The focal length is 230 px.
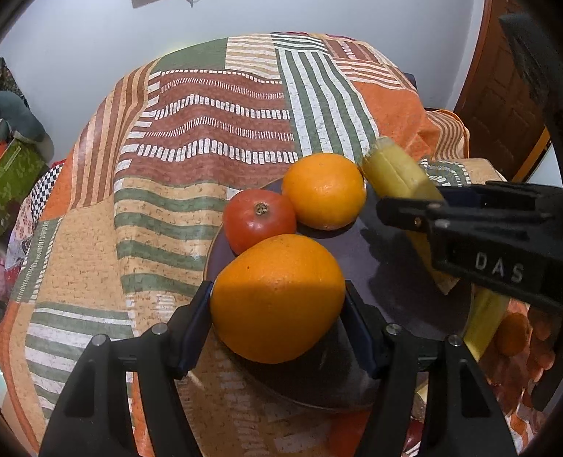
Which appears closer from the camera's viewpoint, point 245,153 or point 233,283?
point 233,283

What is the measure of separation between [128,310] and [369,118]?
1.041 feet

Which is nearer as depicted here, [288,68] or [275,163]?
[275,163]

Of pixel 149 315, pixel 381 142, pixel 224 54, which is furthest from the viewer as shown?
pixel 224 54

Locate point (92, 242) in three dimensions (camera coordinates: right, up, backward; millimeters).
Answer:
(-186, -15, -163)

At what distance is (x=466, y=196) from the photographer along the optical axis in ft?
0.358

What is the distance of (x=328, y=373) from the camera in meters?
0.102

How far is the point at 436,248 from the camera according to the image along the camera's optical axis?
0.238ft

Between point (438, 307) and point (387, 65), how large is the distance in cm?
46.0

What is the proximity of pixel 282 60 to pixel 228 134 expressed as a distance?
0.208 metres

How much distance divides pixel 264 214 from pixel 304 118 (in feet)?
0.571

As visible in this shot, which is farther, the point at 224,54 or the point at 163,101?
the point at 224,54

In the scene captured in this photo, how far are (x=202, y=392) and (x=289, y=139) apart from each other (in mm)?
245

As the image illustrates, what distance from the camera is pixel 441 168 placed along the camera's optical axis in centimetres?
20.7

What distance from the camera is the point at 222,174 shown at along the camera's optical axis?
0.188 metres

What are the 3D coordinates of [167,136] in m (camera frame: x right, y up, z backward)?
(-0.118, 0.096, -0.198)

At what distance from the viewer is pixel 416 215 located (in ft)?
0.339

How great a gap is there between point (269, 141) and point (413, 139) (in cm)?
17.6

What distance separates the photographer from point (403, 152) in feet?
0.429

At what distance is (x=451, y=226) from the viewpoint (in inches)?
2.68

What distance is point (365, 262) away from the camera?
0.154m

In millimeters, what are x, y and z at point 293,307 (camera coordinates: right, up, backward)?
(5, -29, -78)

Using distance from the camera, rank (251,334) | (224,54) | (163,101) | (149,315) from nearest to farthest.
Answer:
(251,334)
(149,315)
(163,101)
(224,54)
